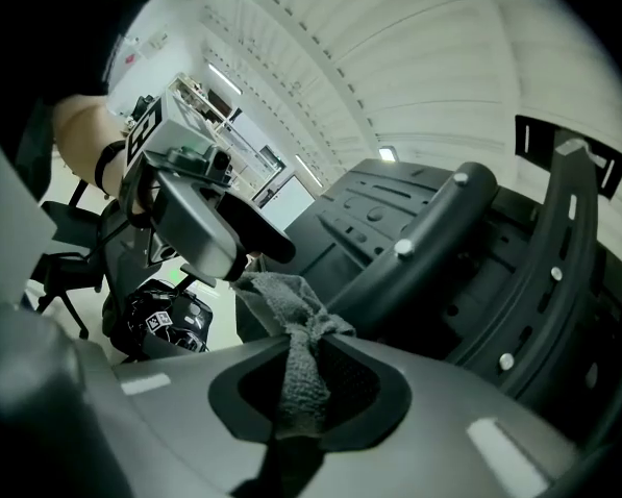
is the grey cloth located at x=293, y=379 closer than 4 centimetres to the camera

No

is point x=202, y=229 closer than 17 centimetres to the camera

Yes

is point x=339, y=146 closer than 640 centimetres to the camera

Yes

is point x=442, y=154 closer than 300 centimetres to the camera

Yes

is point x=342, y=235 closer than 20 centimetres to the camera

No

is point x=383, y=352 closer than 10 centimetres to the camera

Yes

